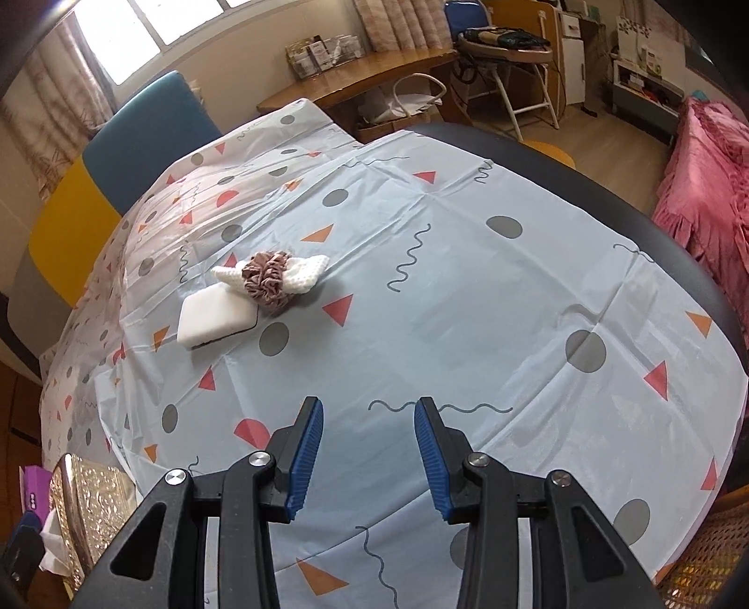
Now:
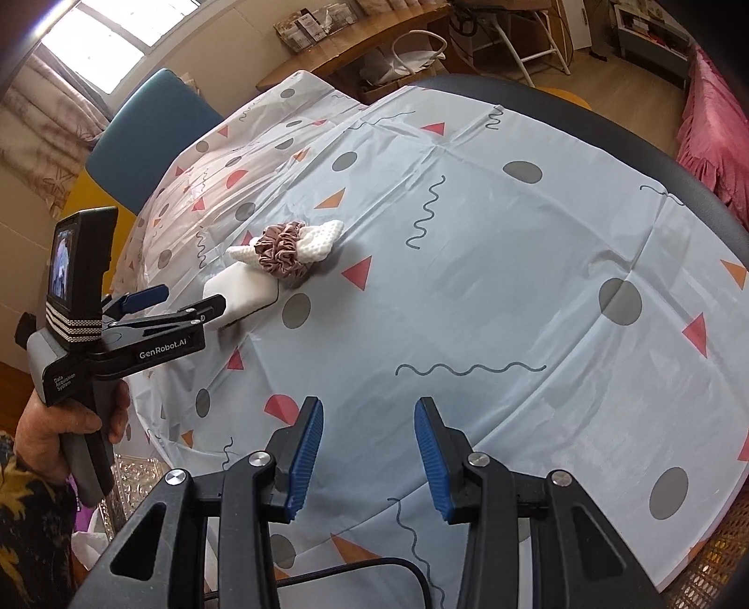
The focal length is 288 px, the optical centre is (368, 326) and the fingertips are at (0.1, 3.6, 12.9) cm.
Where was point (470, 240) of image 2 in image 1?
[448, 287]
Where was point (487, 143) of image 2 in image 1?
[473, 195]
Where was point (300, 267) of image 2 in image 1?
[282, 297]
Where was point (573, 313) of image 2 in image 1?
[541, 360]
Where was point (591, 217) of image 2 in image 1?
[565, 273]
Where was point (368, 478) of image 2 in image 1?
[338, 505]
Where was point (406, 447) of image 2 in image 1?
[376, 477]
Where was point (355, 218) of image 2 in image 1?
[340, 255]
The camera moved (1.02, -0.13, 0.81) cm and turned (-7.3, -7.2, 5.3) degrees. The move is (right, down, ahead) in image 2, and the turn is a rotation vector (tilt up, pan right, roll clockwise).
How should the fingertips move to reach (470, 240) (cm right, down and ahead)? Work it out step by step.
In image 1: (448, 287)
Lens distortion: too large to triangulate
Depth ≈ 18.1 cm
Right of the camera ≈ 7.0 cm
Down from the camera ≈ -5.9 cm
Offset = (right, down, depth) - fingertips = (7.0, -5.9, 18.1) - (0.1, 3.6, 12.9) = (6.9, -9.5, 5.2) cm
Between the fingers? no
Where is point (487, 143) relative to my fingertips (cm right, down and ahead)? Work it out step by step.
In image 1: (473, 195)
Lens distortion: too large to triangulate
Depth ≈ 19.9 cm
Right of the camera ≈ 10.5 cm
Down from the camera ≈ -16.1 cm
Offset = (right, down, depth) - fingertips = (10.5, -16.1, 19.9) - (0.1, 3.6, 12.9) = (10.4, -19.7, 7.0) cm
Between the fingers? no
